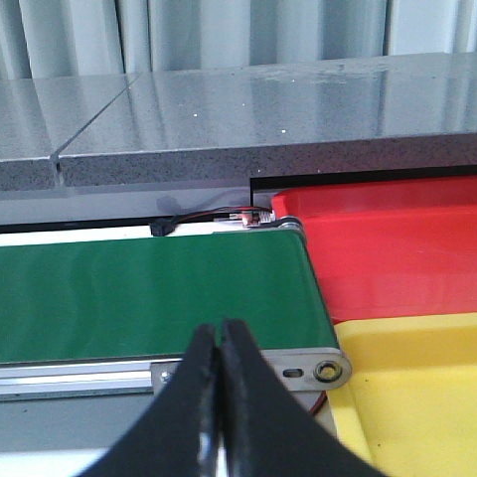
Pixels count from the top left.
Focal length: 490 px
What does the arm have to do, in the gripper's frame, to bring its fingertips to the yellow tray @ (438, 399)? 142 millimetres to the right, 145 millimetres down, 157 millimetres forward
Estimate how far the red tray @ (440, 245) sits to the left or right of the gripper tips. 227 millimetres to the right
Check the distance from my fingertips to the green conveyor belt @ (111, 298). approx. 229 millimetres
